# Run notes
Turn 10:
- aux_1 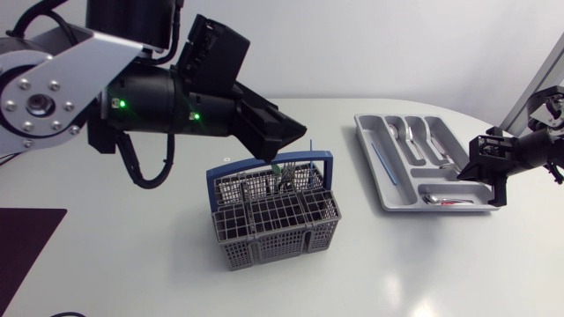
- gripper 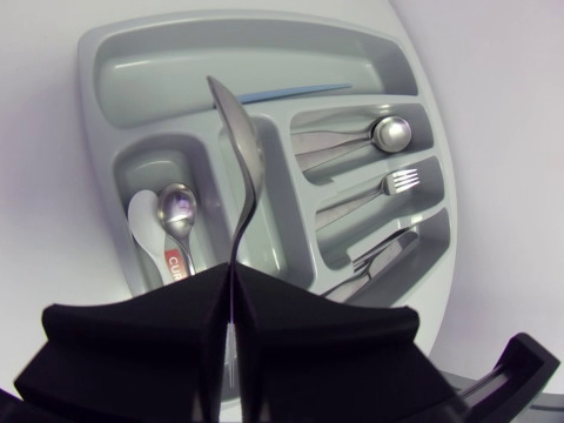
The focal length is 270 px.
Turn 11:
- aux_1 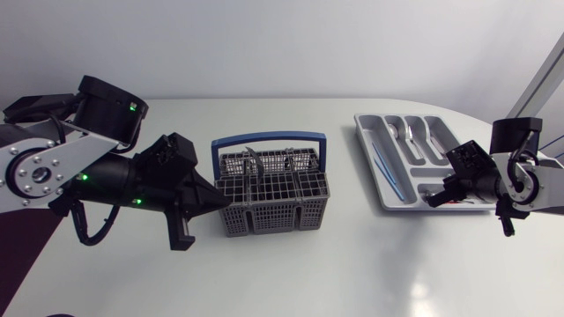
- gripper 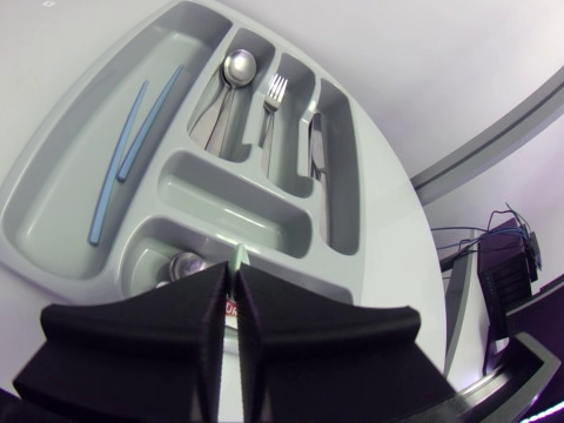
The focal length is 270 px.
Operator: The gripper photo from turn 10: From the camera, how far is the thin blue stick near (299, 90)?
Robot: 240mm
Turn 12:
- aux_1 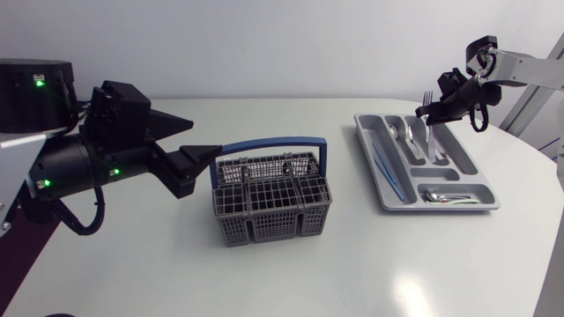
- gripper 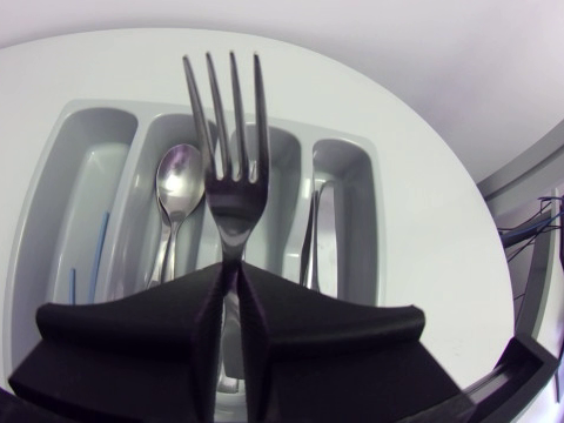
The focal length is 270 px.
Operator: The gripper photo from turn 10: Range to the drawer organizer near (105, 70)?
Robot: 141mm
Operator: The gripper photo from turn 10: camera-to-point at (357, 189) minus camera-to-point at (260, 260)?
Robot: 74mm
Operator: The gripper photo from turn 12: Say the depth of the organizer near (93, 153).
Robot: 210mm
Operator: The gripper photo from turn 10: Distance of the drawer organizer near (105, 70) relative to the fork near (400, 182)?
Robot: 325mm
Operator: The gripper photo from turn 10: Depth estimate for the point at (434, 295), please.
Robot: 401mm
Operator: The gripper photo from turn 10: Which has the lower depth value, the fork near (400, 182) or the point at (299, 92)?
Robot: The point at (299, 92)
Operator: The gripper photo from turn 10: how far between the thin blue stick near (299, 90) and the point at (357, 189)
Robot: 116mm
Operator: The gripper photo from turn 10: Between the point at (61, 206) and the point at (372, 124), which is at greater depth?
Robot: The point at (372, 124)
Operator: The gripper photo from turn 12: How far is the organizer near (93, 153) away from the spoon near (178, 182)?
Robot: 105mm
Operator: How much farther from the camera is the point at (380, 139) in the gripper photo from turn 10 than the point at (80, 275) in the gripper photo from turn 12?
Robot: 114mm
